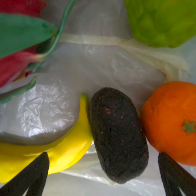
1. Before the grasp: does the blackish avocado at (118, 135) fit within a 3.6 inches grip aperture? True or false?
True
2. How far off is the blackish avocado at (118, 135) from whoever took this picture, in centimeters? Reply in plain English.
Looking through the camera, the blackish avocado at (118, 135) is about 9.4 centimeters away.
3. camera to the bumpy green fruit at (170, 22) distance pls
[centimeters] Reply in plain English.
The z-distance from the camera to the bumpy green fruit at (170, 22) is 7.1 centimeters.
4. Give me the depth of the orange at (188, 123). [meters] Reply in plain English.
The orange at (188, 123) lies at roughly 0.087 meters from the camera.
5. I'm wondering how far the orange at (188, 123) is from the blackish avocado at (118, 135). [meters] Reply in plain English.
The segment joining the blackish avocado at (118, 135) and the orange at (188, 123) has a length of 0.056 meters.
